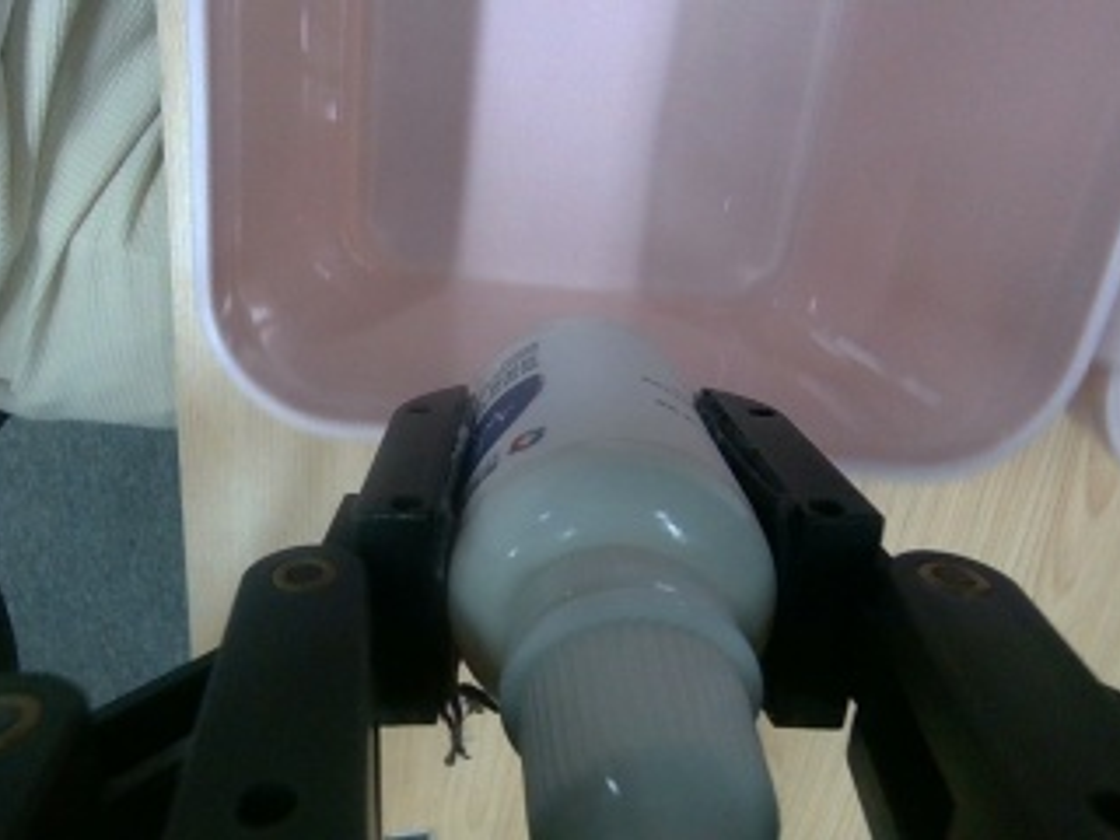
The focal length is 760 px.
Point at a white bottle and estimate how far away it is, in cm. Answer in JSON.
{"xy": [614, 575], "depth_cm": 6.6}
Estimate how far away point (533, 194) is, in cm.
24.1
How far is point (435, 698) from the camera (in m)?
0.078
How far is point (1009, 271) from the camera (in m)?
0.159
